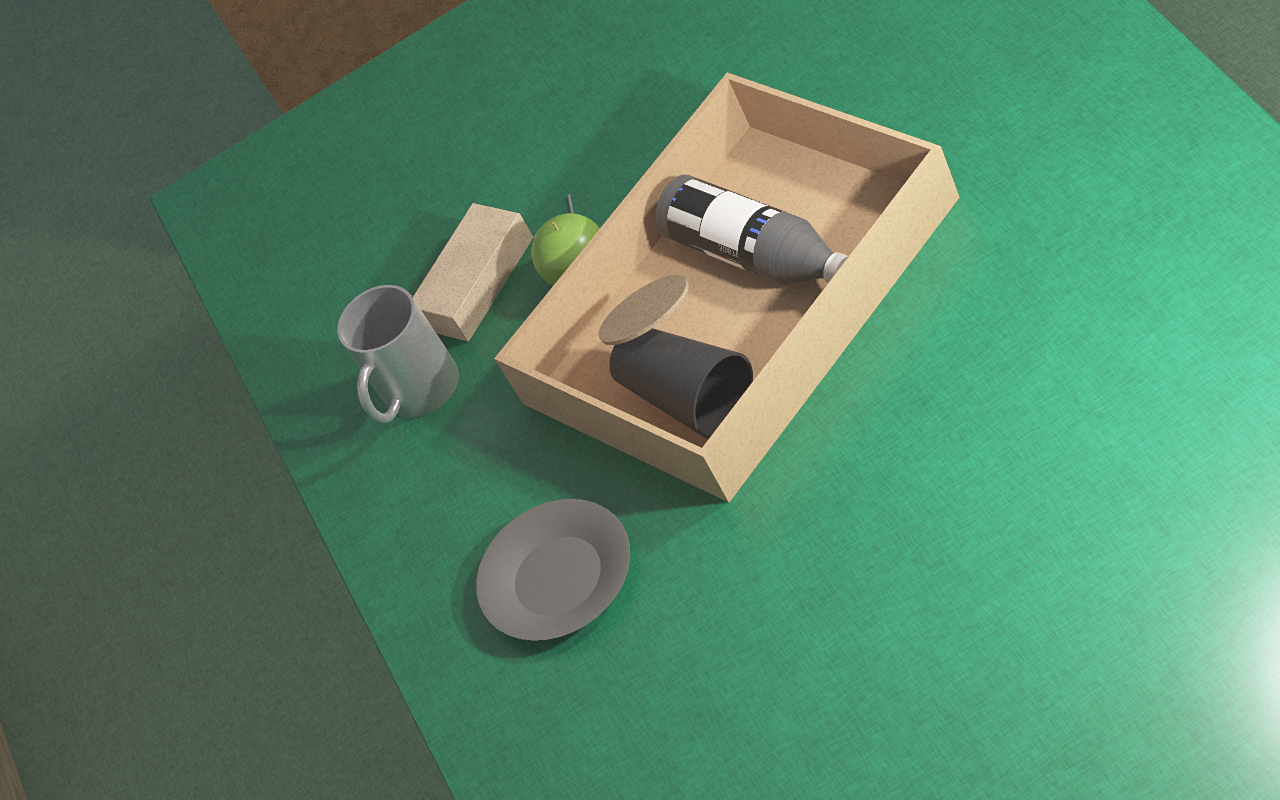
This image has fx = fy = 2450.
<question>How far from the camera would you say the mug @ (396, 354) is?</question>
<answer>around 2.3 metres</answer>
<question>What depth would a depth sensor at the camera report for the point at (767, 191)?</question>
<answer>around 2.4 metres</answer>
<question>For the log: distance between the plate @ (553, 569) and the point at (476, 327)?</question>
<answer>around 0.3 metres</answer>
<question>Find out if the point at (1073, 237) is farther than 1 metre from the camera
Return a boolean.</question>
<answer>true</answer>
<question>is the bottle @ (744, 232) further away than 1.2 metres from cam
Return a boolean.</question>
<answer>true</answer>
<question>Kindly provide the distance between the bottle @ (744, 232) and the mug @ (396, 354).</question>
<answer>around 0.3 metres</answer>
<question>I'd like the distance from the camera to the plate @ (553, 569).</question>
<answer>around 2.2 metres</answer>
